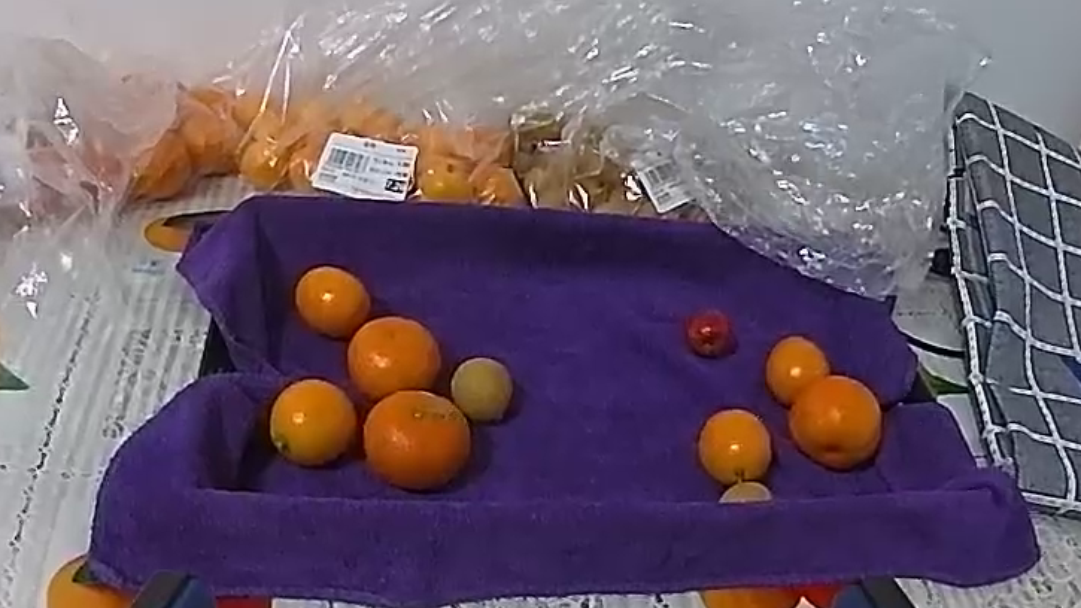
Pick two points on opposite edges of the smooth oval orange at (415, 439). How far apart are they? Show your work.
Physical span: about 4.2 cm
Opposite edges: (364, 439), (470, 439)
Span in the image = 470 - 364 = 106 px
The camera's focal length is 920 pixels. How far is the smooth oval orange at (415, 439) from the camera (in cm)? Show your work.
Distance from the camera = focal length * physical span / span in the image = 920 * 4.2 / 106 = 36.5 cm
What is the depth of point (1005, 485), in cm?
36.1
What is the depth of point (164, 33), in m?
0.57
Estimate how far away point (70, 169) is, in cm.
43.2
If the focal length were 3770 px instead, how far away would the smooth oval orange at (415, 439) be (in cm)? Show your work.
Distance from the camera = focal length * physical span / span in the image = 3770 * 4.2 / 106 = 149.4 cm
